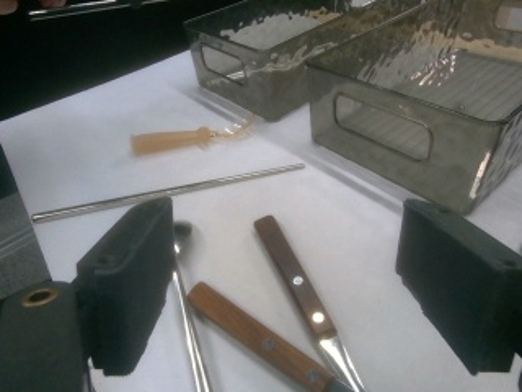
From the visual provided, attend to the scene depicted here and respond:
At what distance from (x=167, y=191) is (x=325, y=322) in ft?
0.588

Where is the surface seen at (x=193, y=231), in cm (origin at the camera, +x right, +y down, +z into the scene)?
(-5.2, 2.7, 27.2)

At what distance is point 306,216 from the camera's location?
268mm

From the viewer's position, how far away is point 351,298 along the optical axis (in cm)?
21.5

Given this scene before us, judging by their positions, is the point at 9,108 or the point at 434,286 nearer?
the point at 434,286

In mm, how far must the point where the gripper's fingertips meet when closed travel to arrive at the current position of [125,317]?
58

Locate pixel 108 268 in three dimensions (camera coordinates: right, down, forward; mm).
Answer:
(-28, 14, 65)

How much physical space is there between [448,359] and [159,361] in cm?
15.5

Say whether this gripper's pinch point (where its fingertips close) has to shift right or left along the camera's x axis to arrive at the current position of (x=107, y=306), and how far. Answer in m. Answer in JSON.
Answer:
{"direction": "left", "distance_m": 0.036}

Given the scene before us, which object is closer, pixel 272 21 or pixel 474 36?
pixel 474 36

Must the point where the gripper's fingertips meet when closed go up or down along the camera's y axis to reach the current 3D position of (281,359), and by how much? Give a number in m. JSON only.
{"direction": "down", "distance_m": 0.078}

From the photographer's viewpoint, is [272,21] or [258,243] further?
[272,21]

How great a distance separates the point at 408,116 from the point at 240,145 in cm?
16.3

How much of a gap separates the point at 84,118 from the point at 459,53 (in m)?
0.465

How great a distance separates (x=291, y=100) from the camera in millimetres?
370

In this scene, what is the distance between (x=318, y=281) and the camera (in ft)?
0.741

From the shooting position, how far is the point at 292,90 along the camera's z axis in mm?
366

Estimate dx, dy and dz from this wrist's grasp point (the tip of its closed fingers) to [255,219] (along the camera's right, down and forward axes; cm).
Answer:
(-1.1, 1.2, 16.1)

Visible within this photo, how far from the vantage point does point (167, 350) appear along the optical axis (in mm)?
204

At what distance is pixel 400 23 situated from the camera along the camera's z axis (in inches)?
13.69

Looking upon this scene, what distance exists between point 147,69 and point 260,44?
0.563ft

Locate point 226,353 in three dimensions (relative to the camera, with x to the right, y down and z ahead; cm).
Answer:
(-2.0, 8.8, 19.8)

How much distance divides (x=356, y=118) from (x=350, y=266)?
6.76 inches

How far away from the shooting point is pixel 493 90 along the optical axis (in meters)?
0.359

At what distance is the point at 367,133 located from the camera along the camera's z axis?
0.328 meters

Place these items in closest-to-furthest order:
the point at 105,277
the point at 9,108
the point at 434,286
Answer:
1. the point at 105,277
2. the point at 434,286
3. the point at 9,108

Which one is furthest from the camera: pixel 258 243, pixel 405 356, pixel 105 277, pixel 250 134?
pixel 250 134
